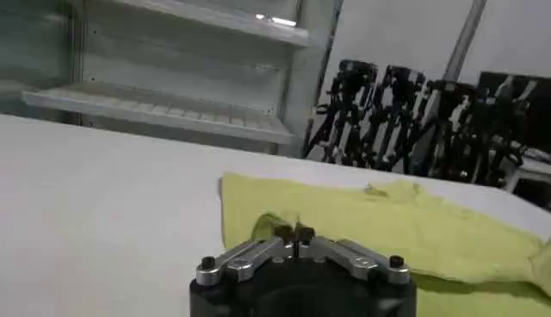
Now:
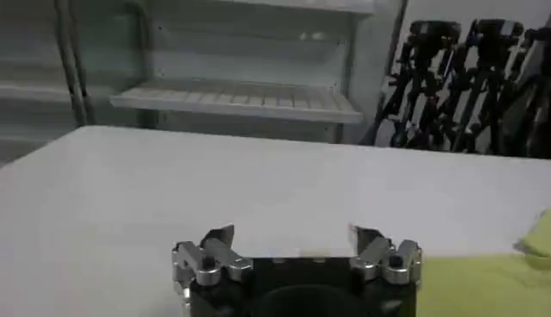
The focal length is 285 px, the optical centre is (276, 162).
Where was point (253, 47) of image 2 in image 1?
[194, 64]
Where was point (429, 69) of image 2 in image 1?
[353, 101]
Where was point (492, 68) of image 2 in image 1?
[403, 107]
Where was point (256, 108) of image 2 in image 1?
[191, 122]
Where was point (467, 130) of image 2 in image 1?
[385, 159]
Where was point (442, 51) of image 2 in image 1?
[364, 87]
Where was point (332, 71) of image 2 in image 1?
[270, 96]
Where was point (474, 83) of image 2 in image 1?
[390, 118]
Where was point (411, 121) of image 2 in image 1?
[338, 146]
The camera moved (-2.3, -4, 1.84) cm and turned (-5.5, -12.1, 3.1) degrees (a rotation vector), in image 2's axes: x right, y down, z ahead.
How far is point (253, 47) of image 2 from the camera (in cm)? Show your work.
Same point in image 1: (194, 64)
Lens distortion: small
Without the rotation = (194, 64) rotated by (5.5, 12.1, -3.1) degrees = (249, 40)
Disparity in y = 40 - 47 = -7 px, too small to triangulate
Depth: about 127.3 cm
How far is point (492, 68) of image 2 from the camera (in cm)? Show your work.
Same point in image 1: (403, 107)
Lens distortion: small
Without the rotation = (403, 107) rotated by (5.5, 12.1, -3.1) degrees = (484, 59)
Disparity in y = 59 - 68 = -9 px, too small to triangulate
Depth: about 112.4 cm
